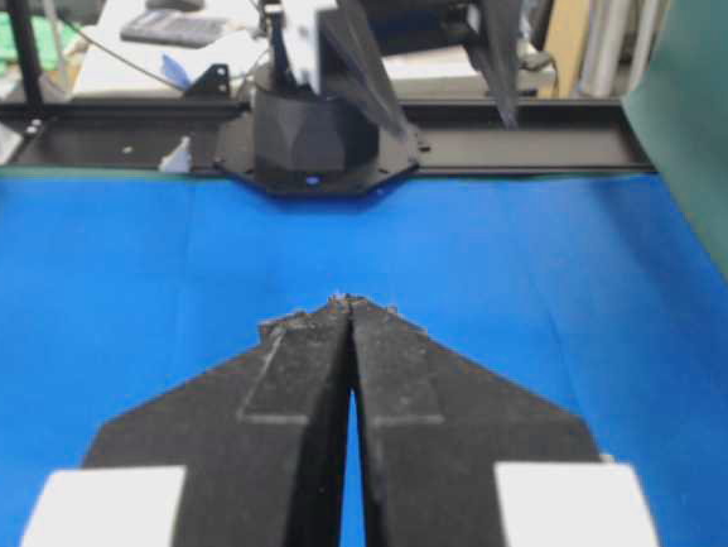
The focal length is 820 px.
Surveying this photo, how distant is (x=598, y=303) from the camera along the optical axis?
65.2 cm

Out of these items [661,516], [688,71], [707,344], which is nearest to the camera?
[661,516]

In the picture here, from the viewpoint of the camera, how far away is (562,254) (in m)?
0.711

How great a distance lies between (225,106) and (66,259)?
1.020ft

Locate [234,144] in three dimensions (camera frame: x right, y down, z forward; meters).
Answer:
(-0.132, -0.130, 0.832)

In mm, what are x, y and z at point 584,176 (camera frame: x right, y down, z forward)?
(224, -99, 835)

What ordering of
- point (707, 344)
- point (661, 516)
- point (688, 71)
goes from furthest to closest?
point (688, 71) > point (707, 344) > point (661, 516)

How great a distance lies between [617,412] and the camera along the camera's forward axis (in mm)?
550

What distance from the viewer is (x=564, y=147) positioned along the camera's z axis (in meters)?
0.891

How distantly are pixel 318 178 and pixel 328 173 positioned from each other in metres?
0.013

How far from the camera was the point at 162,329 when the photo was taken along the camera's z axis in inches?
23.92

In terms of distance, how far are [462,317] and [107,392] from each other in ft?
0.869

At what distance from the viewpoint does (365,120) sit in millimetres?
784

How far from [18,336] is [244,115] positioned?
0.393 metres

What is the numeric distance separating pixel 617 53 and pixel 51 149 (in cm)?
256.7

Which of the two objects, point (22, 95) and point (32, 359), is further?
point (22, 95)

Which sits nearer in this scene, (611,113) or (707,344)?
(707,344)

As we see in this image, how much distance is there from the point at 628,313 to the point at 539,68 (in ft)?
2.074

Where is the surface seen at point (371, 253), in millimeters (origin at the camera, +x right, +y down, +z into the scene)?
(6, -17, 702)

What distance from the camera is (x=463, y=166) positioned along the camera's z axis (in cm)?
84.0

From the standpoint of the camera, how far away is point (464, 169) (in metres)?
0.831

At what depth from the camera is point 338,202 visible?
774 mm
